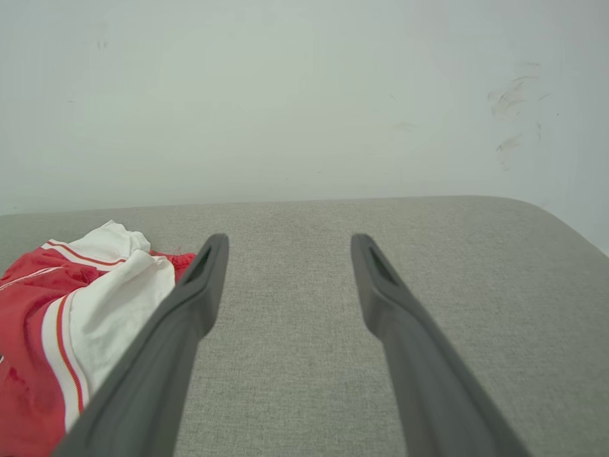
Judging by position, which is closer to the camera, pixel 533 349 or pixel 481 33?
pixel 533 349

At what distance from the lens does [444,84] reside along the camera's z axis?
0.565 m

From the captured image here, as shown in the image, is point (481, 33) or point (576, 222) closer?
point (481, 33)

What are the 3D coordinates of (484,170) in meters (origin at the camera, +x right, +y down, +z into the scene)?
(0.368, -0.119, 0.649)

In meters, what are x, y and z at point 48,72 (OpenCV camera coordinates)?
(-0.492, -0.300, 0.545)

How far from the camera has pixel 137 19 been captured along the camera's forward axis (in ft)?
1.655

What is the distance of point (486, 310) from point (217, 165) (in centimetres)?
53.8

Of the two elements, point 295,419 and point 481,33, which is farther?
point 481,33

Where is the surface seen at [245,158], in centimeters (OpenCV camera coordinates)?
(-12.4, -14.6, 63.4)

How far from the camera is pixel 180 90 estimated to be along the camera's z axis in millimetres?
565

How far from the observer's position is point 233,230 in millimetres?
416

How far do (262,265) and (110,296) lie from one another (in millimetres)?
157

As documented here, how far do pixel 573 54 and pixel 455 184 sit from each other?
29.0 cm

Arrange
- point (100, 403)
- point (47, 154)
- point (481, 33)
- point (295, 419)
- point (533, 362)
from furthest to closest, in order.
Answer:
point (47, 154) > point (481, 33) > point (533, 362) > point (295, 419) > point (100, 403)

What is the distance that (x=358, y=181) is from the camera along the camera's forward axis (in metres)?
0.664

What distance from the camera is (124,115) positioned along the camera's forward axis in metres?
0.588

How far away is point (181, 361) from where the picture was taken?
0.067 metres

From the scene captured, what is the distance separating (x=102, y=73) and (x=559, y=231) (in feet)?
2.576

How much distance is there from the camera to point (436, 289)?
31.3cm

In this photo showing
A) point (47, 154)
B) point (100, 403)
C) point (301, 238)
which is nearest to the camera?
point (100, 403)

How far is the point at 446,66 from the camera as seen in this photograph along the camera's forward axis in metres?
0.550

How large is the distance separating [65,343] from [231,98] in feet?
1.636

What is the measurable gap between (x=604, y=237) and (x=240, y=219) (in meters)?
0.842
